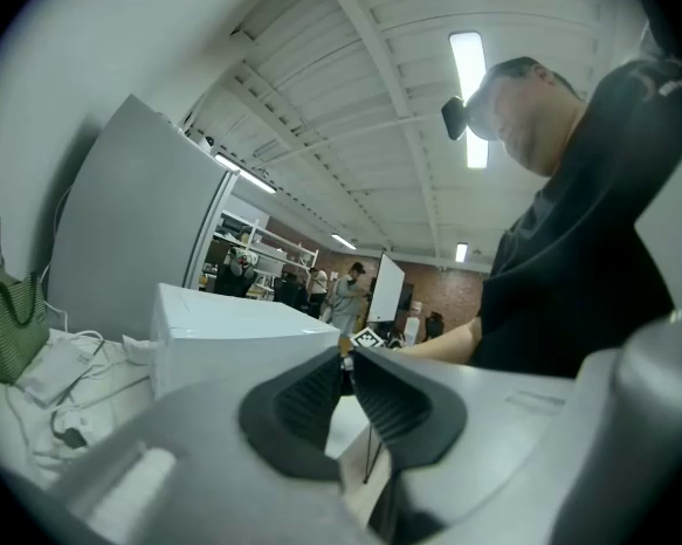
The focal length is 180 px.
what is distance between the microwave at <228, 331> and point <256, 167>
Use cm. 334.4 centimeters
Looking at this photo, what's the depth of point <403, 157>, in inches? 75.3 inches
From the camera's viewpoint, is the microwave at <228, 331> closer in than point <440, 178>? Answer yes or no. yes
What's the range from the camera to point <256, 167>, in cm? 265.7 centimeters
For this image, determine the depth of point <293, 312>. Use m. 0.607 meters
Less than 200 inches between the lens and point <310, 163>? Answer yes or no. yes
